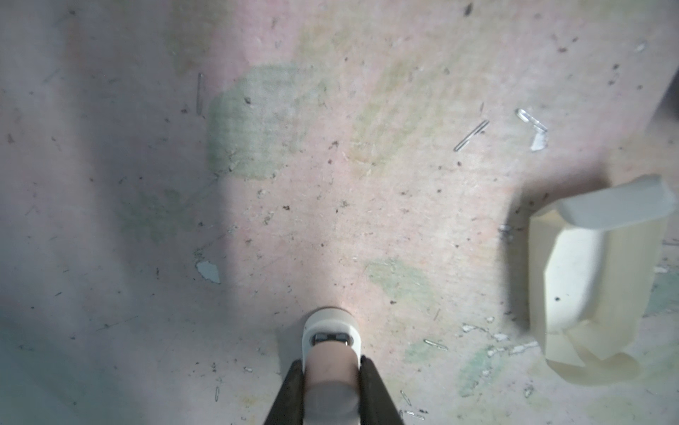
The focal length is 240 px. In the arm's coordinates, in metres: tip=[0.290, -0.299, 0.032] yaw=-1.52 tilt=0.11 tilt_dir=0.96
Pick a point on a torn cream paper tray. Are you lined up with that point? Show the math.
Torn cream paper tray: at (609, 214)
Going straight down, the gripper lands at: (329, 369)
Offset right in the picture ≈ 0.082 m
Offset up in the picture ≈ 0.060 m
Picture right, in the arm's axes = (cos(yaw), sin(yaw)) = (cos(-1.52), sin(-1.52)) = (0.051, -0.999)
Picture up, in the arm's axes = (-sin(yaw), cos(yaw)) = (0.999, 0.051)
Move = offset right · picture right + offset up · picture up = 0.082 · (0.051, -0.999) + 0.060 · (0.999, 0.051) = (0.064, -0.079) m
New position = tip + move = (0.290, -0.299) + (0.064, -0.079) = (0.354, -0.378) m
Length of the move = √(0.064² + (-0.079)²) = 0.102 m
Lined up (within 0.02 m)? 0.102 ≥ 0.02, so no
